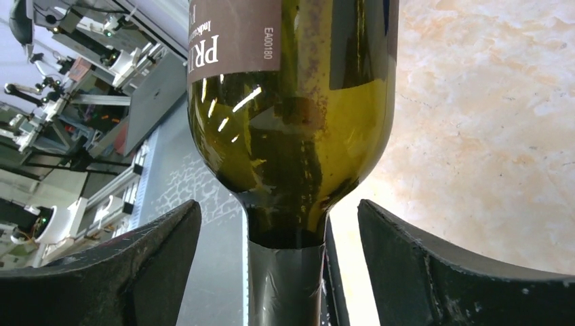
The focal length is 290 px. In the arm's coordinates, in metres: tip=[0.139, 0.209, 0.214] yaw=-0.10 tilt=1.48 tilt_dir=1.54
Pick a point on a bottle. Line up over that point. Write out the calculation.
Bottle: pixel (292, 59)
Spot straight below the gripper: (279, 205)
Gap right in the image ≈ 0.050 m
Gap up in the image ≈ 0.011 m
Image right, in the arm's axes = (cos(yaw), sin(yaw)) = (cos(-0.10), sin(-0.10)) = (0.995, -0.100)
Image up, in the arm's axes = (-sin(yaw), cos(yaw)) = (0.100, 0.995)
Move = gap right × image right + gap up × image up = 0.050 × (0.995, -0.100) + 0.011 × (0.100, 0.995) = (0.051, 0.006) m
New position = tip + move = (0.139, 0.209) + (0.051, 0.006) = (0.190, 0.215) m
Distance to move = √(0.051² + 0.006²) = 0.051 m
Already lined up (within 0.02 m)? 0.051 ≥ 0.02, so no
